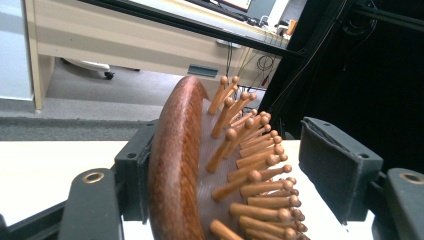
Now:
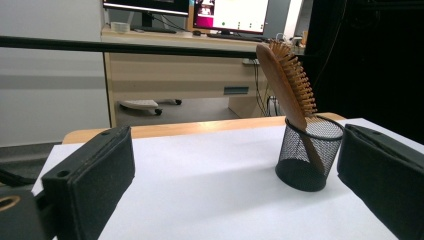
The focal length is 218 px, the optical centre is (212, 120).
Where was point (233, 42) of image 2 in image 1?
[210, 13]
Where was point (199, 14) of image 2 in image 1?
out of view
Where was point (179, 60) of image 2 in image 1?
[137, 20]
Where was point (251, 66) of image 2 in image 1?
[225, 47]
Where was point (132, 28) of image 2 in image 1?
out of view
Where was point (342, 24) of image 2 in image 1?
[335, 24]
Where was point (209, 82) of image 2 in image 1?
[172, 55]
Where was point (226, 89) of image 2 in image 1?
[191, 68]
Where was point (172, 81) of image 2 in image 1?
[125, 45]
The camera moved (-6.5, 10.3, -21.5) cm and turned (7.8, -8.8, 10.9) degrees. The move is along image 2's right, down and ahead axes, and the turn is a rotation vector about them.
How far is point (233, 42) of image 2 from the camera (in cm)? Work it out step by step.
Match in image 1: (210, 13)
Lens distortion: small
With the camera's turn undone = (210, 13) rotated by (-7.8, 8.8, -10.9) degrees = (226, 46)
Disparity in x = 226 - 233 = -7 px, too small to triangulate
Depth by eye: about 153.4 cm
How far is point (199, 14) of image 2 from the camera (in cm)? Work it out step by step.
Match in image 1: out of view, so can't triangulate
Depth by eye: about 169.6 cm
